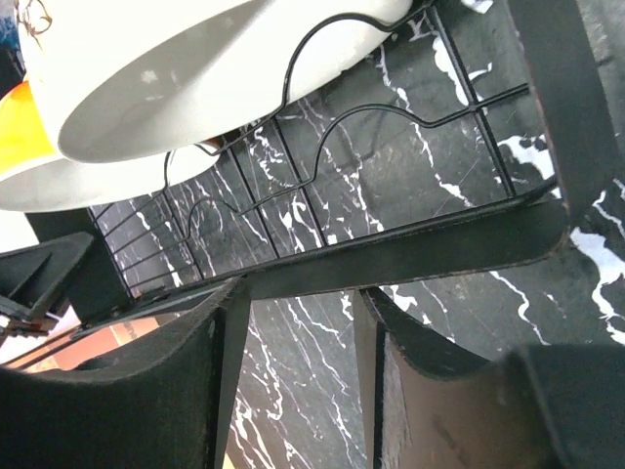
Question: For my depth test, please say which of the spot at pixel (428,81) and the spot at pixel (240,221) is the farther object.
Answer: The spot at pixel (240,221)

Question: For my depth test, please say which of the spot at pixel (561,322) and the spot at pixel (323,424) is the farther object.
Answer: The spot at pixel (323,424)

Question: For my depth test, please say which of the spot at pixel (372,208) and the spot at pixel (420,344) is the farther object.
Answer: The spot at pixel (372,208)

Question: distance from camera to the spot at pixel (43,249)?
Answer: Around 36.5 cm

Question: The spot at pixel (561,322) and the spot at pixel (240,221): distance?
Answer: Around 19.4 cm

